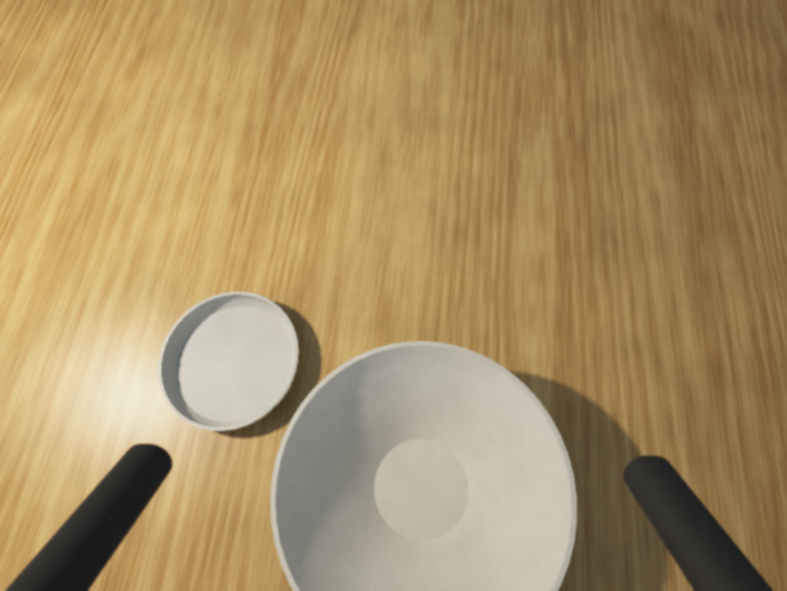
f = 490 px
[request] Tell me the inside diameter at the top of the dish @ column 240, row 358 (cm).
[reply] 8.2
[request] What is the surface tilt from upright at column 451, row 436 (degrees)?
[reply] 51
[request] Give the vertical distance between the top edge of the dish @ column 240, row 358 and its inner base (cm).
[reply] 1.0
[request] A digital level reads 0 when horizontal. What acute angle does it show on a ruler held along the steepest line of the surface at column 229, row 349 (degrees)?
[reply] 0
